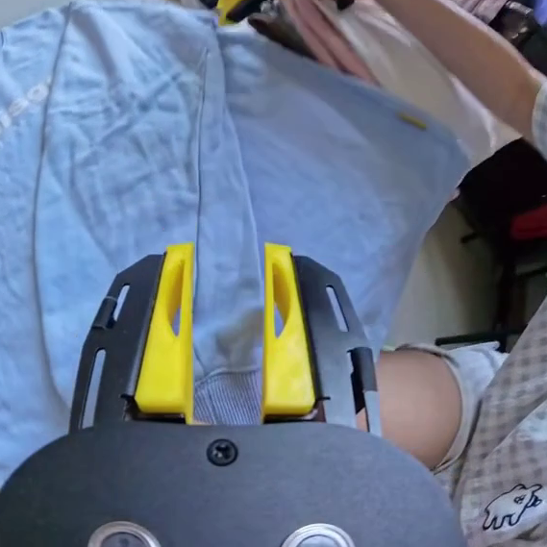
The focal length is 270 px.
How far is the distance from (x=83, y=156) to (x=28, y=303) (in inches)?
5.42

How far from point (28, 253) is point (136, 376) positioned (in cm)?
18.2

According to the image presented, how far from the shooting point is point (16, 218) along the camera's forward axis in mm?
155

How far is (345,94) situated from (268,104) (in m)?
0.106

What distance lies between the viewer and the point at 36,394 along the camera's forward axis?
0.449ft

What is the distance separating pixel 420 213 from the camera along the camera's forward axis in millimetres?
298

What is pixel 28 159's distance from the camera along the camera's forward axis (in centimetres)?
16.7

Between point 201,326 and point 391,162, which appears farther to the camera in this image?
point 391,162

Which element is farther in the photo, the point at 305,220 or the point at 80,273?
the point at 305,220

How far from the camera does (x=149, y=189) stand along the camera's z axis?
0.663 ft

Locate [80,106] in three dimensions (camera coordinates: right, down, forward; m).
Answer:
(-0.195, -0.170, 0.193)

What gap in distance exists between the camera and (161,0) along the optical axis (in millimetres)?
251

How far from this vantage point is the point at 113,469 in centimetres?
4.1

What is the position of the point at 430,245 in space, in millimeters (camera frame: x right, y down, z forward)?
(649, -97, 1022)

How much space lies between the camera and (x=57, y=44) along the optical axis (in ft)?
0.644

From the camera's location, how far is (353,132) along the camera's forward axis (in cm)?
28.4

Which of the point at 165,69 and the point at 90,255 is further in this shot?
the point at 165,69

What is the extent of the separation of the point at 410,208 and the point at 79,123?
367mm

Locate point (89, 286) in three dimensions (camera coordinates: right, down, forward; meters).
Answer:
(-0.129, 0.013, 0.163)

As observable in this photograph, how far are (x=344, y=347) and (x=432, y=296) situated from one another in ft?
3.525

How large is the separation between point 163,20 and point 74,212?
318mm
